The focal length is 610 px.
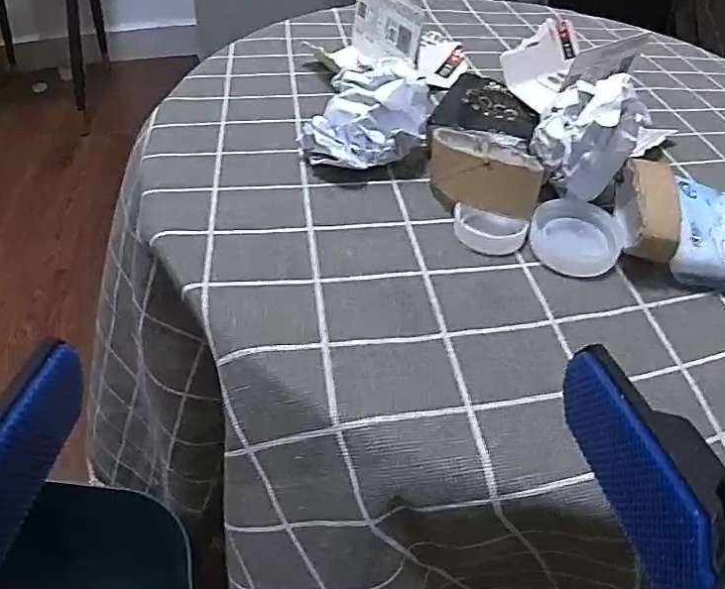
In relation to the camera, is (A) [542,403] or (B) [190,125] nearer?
(A) [542,403]

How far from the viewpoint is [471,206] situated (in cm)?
24.7

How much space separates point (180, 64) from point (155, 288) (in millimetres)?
1542

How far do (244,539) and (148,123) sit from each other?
0.726 feet

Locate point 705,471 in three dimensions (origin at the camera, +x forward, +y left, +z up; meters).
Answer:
(0.076, -0.049, -0.028)

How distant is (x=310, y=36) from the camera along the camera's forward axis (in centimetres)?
41.3

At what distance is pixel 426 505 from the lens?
0.563ft

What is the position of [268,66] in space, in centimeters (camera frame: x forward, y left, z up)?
(37.0, 6.0, 14.6)

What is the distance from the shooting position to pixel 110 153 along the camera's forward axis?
124.3 centimetres

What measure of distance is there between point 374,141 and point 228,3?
3.355 ft

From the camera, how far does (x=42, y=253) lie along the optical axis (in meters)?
0.988

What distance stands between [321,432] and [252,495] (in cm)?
5.0

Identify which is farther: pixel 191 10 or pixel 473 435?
pixel 191 10

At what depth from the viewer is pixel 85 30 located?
5.006ft

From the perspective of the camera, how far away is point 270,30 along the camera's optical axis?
42.2 cm

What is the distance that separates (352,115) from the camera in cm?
26.7

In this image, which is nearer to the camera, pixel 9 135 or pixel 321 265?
pixel 321 265

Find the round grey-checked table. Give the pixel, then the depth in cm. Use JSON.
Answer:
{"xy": [423, 311], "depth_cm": 21.6}
